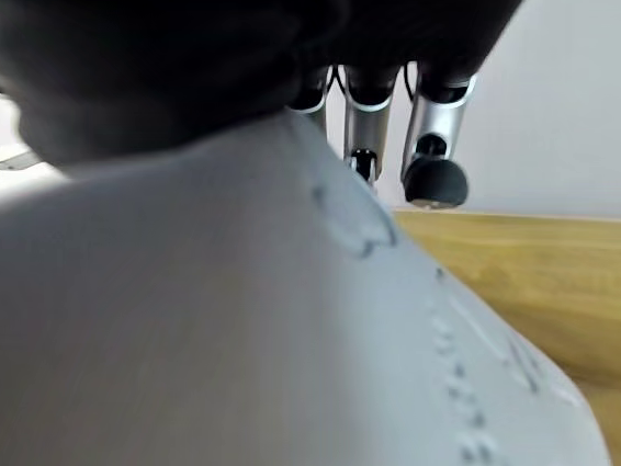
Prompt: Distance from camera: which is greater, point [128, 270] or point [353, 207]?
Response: point [353, 207]

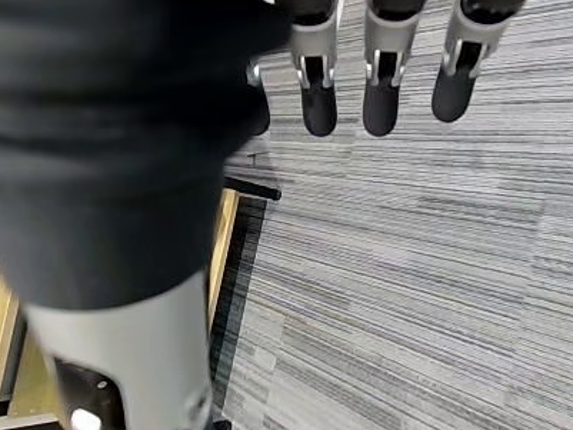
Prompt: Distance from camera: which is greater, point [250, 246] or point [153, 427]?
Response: point [250, 246]

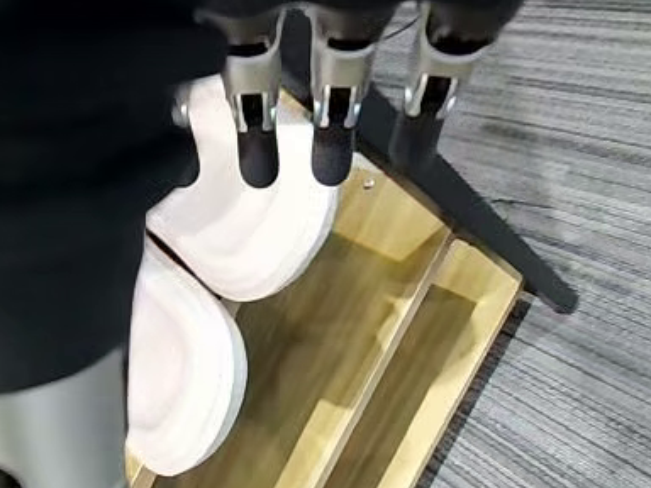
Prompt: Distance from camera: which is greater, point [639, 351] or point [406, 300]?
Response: point [639, 351]

